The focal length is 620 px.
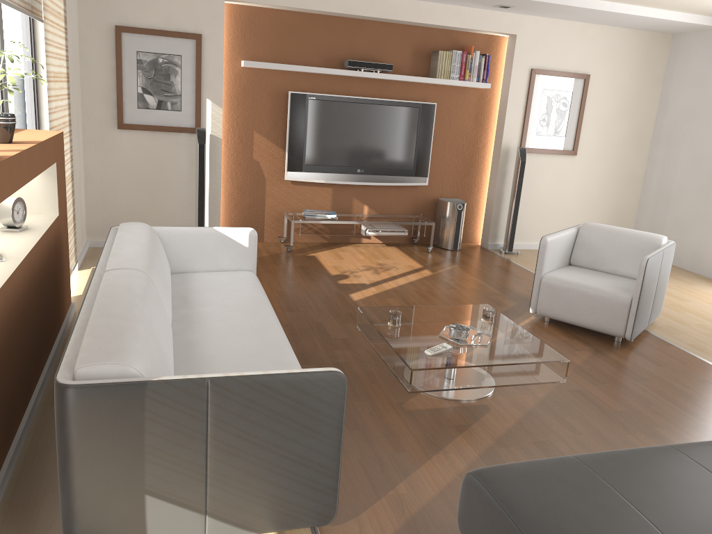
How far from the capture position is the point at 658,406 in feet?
11.4

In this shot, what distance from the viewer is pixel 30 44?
14.7 feet

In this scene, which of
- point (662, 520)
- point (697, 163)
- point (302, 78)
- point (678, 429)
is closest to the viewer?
point (662, 520)

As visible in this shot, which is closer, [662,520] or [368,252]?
[662,520]

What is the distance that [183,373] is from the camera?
2605 mm

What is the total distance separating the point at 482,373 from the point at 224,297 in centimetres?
151

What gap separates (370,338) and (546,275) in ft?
5.69

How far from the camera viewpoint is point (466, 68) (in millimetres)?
6458

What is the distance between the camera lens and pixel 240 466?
6.74 ft

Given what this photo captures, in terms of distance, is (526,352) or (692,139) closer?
(526,352)

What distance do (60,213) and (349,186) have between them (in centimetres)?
341

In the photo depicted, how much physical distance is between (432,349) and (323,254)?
3.16 m

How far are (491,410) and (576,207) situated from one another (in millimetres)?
4621

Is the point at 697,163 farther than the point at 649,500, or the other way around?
the point at 697,163

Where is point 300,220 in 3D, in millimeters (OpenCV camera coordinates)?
(-553, -469, 6165)

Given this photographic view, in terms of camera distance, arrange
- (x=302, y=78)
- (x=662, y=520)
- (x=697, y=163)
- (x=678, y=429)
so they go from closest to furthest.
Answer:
(x=662, y=520) → (x=678, y=429) → (x=302, y=78) → (x=697, y=163)

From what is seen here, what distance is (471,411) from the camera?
325 centimetres

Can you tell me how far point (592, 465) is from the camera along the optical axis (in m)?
2.20

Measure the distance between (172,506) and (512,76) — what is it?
5.80 meters

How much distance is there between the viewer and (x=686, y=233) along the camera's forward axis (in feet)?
22.3

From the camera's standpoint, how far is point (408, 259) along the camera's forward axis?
20.7 feet

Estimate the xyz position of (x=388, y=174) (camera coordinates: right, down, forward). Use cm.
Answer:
(35, -99, 663)

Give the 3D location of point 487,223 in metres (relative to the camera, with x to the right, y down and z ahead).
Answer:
(1.50, -0.50, 7.06)
